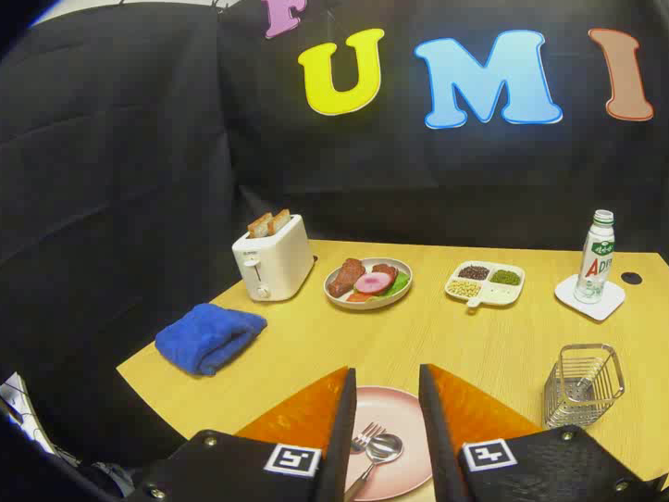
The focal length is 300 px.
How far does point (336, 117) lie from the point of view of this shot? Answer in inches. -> 30.9 inches
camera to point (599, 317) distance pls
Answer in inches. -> 13.8 inches
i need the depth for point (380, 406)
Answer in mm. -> 343 millimeters
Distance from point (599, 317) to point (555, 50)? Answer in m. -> 0.705 meters
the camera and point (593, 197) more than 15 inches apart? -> Yes
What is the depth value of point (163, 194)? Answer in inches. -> 34.4 inches
